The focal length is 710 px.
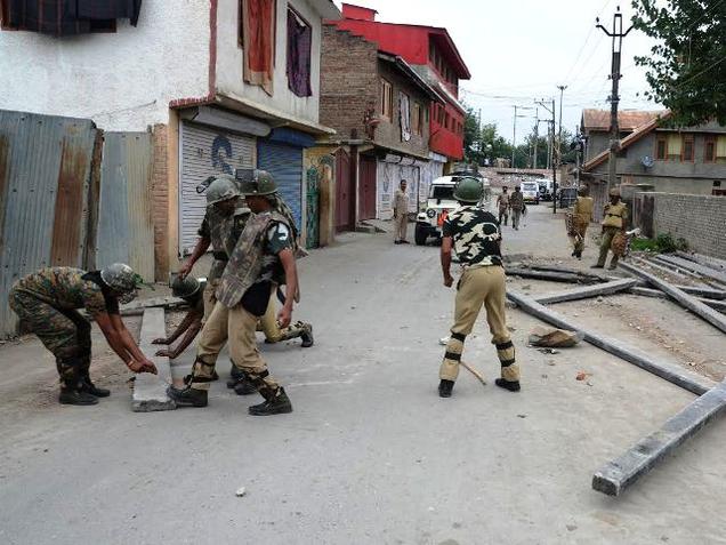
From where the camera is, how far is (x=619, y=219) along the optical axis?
1394cm

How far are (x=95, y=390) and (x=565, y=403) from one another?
12.1 ft

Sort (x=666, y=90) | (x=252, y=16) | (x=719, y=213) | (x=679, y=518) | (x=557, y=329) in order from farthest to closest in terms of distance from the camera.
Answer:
1. (x=666, y=90)
2. (x=719, y=213)
3. (x=252, y=16)
4. (x=557, y=329)
5. (x=679, y=518)

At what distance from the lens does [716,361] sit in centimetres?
741

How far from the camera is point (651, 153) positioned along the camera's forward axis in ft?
136

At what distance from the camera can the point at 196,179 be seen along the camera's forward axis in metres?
12.2

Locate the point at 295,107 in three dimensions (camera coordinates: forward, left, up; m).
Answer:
(16.14, 1.55, 3.76)

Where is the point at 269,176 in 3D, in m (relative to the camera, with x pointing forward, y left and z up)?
(5.16, 0.68, 0.70)

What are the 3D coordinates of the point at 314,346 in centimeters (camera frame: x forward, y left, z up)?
(749, 51, -79)

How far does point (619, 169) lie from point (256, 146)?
32.9 metres

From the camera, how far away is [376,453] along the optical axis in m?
4.37

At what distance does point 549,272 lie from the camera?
513 inches

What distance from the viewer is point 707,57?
59.8 feet

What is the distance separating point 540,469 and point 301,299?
6616mm

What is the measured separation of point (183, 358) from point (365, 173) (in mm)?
20631

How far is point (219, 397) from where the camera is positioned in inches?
222

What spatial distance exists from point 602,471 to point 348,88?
76.4ft

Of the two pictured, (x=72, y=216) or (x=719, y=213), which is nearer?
(x=72, y=216)

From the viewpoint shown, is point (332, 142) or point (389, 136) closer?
point (332, 142)

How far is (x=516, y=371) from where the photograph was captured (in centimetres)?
588

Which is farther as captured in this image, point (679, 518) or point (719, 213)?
point (719, 213)

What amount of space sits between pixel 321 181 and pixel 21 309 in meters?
14.8

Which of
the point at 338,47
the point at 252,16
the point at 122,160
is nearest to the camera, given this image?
the point at 122,160
